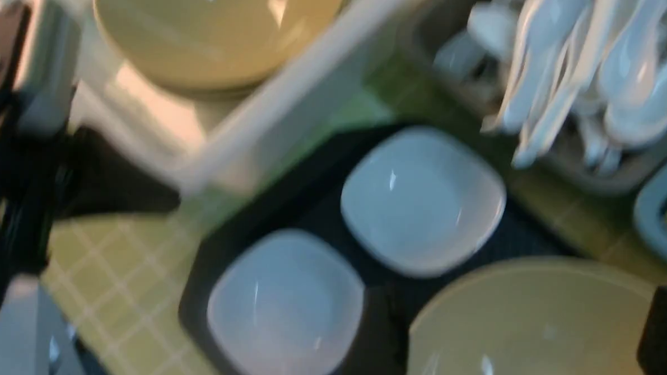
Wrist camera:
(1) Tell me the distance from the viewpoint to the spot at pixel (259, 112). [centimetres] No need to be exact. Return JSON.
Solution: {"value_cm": 38}
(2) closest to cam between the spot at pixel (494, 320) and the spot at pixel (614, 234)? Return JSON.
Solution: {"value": "spot at pixel (494, 320)"}
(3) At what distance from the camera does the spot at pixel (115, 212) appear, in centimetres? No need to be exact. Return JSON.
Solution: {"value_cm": 32}
